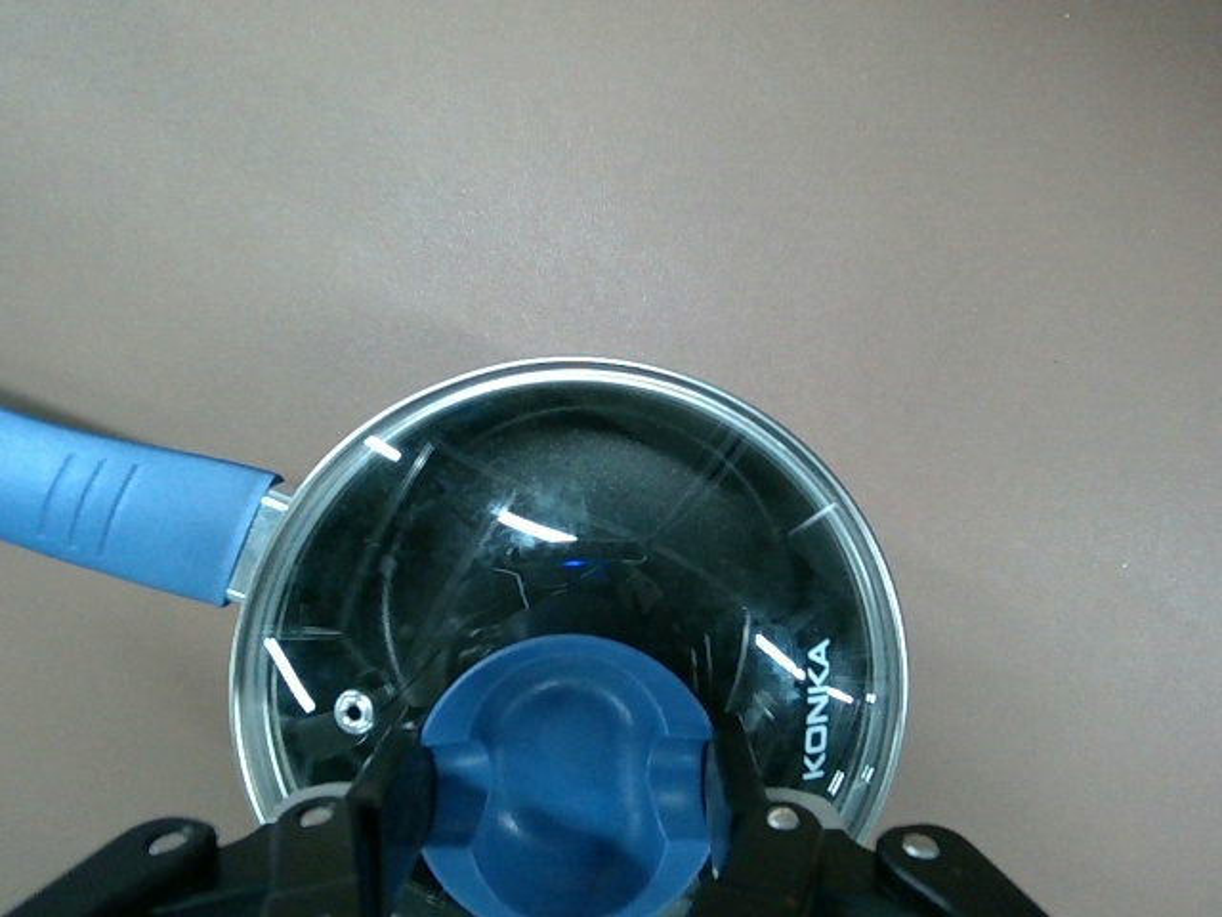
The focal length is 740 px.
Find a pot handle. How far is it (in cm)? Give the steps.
Position in the image: (155, 516)
Opposite edges: (107, 571), (139, 443)
Span in the image = √((139 - 107)² + (571 - 443)²) = 132 px
Actual span ≈ 3.4 cm
Distance = focal length · actual span / span in the image = 740 · 3.4 / 132 = 19.1 cm
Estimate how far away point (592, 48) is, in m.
0.264
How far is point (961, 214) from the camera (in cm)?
27.2
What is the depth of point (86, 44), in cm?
25.8
